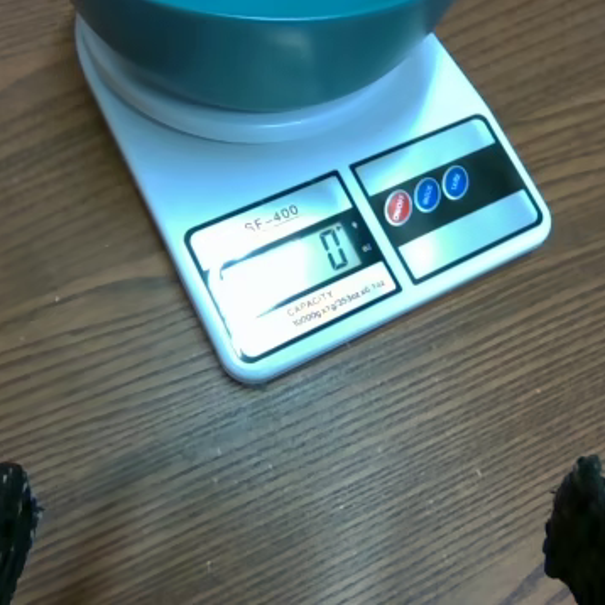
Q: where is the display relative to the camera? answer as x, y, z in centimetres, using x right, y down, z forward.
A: (-0.2, -1.4, 20.9)
